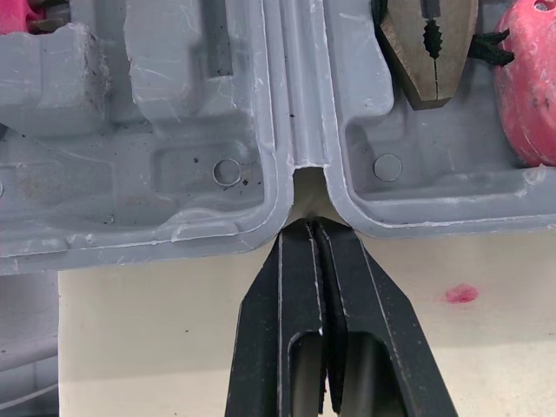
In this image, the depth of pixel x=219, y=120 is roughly 9.9 cm.
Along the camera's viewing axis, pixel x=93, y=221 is 10.1 cm out.
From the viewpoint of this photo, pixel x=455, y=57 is 10.0 cm away.
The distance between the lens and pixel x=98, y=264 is 8.5 cm.
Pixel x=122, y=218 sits 10.9 cm from the camera.
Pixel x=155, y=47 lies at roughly 9.1 cm from the camera.
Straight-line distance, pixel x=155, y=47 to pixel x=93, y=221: 5.3 cm.
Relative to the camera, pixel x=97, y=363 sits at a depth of 11.4 cm.
